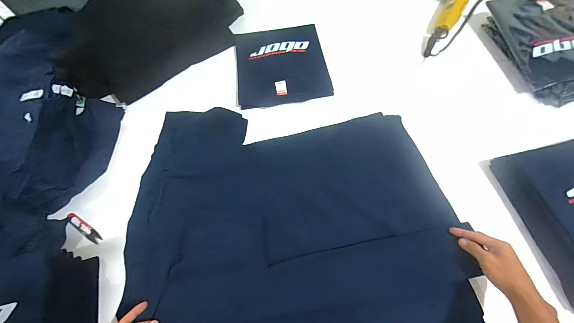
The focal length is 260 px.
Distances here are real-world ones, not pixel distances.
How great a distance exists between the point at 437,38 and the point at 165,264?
3.217ft

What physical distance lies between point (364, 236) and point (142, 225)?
53.3 cm

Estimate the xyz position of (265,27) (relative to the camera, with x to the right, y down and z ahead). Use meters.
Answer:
(-0.078, -0.480, 0.916)

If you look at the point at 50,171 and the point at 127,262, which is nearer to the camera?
the point at 127,262

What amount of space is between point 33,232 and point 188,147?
408 mm

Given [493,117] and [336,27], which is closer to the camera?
[493,117]

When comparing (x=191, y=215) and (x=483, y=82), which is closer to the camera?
(x=191, y=215)

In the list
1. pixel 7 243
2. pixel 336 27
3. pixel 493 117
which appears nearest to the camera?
pixel 7 243

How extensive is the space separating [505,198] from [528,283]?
235 mm

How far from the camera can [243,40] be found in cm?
87.2

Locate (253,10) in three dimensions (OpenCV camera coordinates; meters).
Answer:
(-0.123, -0.564, 0.949)

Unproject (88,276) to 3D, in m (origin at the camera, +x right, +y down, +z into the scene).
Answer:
(-0.448, 0.258, 0.574)

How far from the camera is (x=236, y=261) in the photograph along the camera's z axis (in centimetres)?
58.7

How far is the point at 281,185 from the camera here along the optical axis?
0.683 metres

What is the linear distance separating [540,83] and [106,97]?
1.265 m

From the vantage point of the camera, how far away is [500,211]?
1.983 ft

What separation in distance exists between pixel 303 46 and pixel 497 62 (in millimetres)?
596

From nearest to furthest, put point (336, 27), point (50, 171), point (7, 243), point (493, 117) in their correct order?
point (7, 243) < point (50, 171) < point (493, 117) < point (336, 27)

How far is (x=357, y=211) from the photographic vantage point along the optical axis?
64.3 centimetres

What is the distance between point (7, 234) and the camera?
58.0cm

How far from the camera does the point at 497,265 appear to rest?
1.499 ft

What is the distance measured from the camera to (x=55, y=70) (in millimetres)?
737

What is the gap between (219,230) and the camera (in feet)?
2.024
